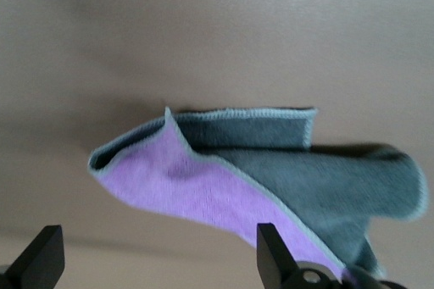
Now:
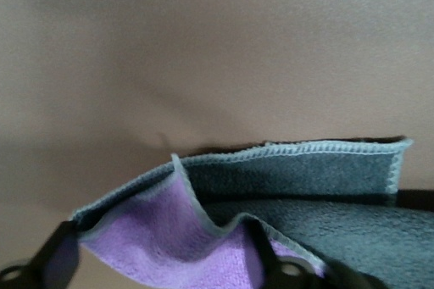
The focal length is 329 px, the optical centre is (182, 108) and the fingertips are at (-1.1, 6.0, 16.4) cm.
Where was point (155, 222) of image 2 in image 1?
[149, 158]
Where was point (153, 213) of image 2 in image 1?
[147, 152]
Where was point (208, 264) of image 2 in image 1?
[188, 187]
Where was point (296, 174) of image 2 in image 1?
[245, 131]
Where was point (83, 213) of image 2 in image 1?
[98, 154]
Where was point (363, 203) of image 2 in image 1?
[287, 150]
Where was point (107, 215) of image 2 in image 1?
[117, 155]
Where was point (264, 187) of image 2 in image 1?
[224, 140]
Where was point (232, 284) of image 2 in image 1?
[202, 209]
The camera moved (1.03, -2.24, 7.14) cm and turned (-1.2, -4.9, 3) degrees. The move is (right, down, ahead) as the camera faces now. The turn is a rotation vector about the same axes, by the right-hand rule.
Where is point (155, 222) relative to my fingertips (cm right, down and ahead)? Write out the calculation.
In image 1: (149, 158)
Lens distortion: small
Corrected for the turn = (149, 158) rotated by (1.2, 4.9, -3) degrees = (180, 152)
Parallax in y = 152 - 222 = -70 px
Pixels from centre = 152 - 108 = 44 px
Depth = (focal length · move down - pixels from centre · move ahead) / parallax = (329 · (-2.24) - 44 · 7.14) / (-70) = (-736.96 - 314.16) / (-70) = -1051.12 / (-70) = 15.0 cm
Right of the camera = (x - centre x) · depth / focal length = (155 - 182) · 15.0 / 329 = -1.2 cm
Down from the camera = (y - centre y) · depth / focal length = (222 - 108) · 15.0 / 329 = 5.2 cm
Offset = (right, down, depth) - fingertips = (-1.2, 5.2, 15.0) - (-1.1, 6.0, 16.4) = (-0.1, -0.8, -1.4) cm
Between the fingers? yes
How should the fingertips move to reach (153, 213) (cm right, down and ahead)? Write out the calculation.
In image 1: (147, 152)
Lens distortion: small
Corrected for the turn = (147, 152) rotated by (1.2, 4.9, -3) degrees = (177, 146)
Parallax in y = 146 - 213 = -67 px
Pixels from centre = 146 - 108 = 38 px
Depth = (focal length · move down - pixels from centre · move ahead) / parallax = (329 · (-2.24) - 38 · 7.14) / (-67) = (-736.96 - 271.32) / (-67) = -1008.28 / (-67) = 15.0 cm
Right of the camera = (x - centre x) · depth / focal length = (153 - 182) · 15.0 / 329 = -1.3 cm
Down from the camera = (y - centre y) · depth / focal length = (213 - 108) · 15.0 / 329 = 4.8 cm
Offset = (right, down, depth) - fingertips = (-1.3, 4.8, 15.0) - (-1.1, 6.0, 16.4) = (-0.2, -1.2, -1.4) cm
Between the fingers? maybe
